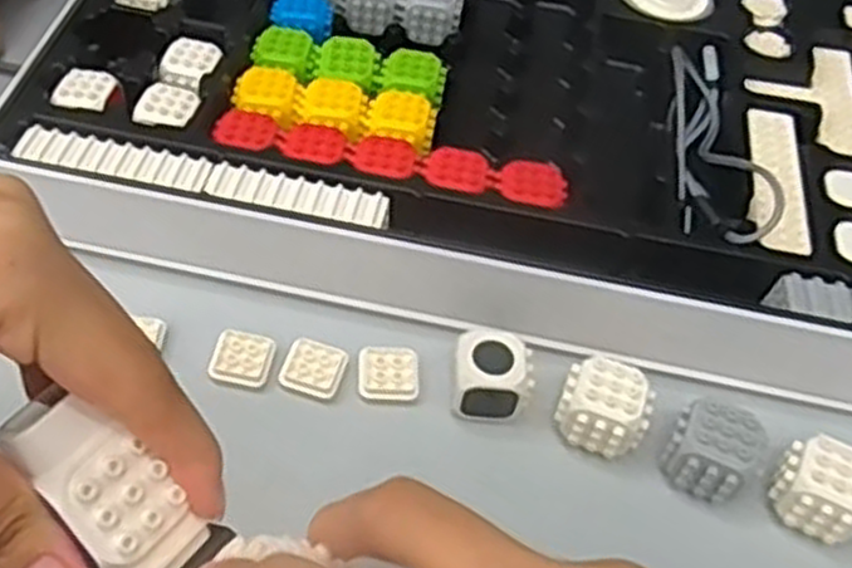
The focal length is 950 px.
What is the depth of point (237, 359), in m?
0.449
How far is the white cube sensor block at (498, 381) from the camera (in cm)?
43.0
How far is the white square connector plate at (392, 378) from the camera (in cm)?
44.8
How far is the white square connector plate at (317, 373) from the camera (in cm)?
44.8
